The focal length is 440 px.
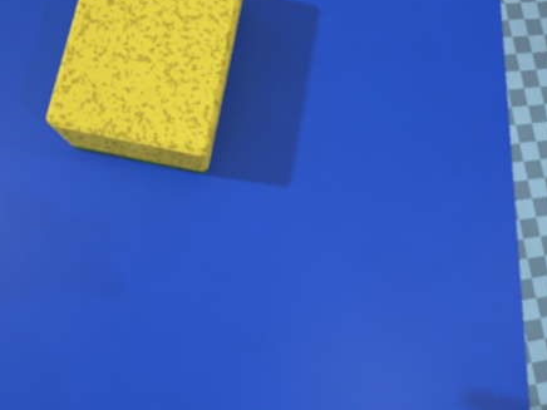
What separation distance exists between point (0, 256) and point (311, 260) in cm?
14.7

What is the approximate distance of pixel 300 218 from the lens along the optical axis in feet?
0.746

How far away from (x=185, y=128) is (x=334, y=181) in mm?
86

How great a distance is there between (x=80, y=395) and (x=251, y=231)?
0.107 m

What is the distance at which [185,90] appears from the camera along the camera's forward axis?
18.7 cm

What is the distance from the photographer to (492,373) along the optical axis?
23.1cm

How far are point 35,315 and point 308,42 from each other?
19.3cm

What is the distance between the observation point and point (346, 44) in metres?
0.246

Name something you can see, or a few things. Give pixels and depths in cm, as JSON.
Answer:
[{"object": "sponge", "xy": [149, 60], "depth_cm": 18.7}]

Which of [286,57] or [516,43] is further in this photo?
[516,43]

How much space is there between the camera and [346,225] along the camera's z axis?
23.1 centimetres

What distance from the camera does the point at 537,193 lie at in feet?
0.825

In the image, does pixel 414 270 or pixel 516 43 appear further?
pixel 516 43

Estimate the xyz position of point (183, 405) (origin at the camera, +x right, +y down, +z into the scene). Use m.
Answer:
(-0.042, 0.093, 0.206)

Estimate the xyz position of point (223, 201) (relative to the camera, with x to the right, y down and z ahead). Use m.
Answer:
(-0.025, -0.002, 0.223)

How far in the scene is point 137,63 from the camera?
186mm

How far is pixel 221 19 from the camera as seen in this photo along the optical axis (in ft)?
0.639
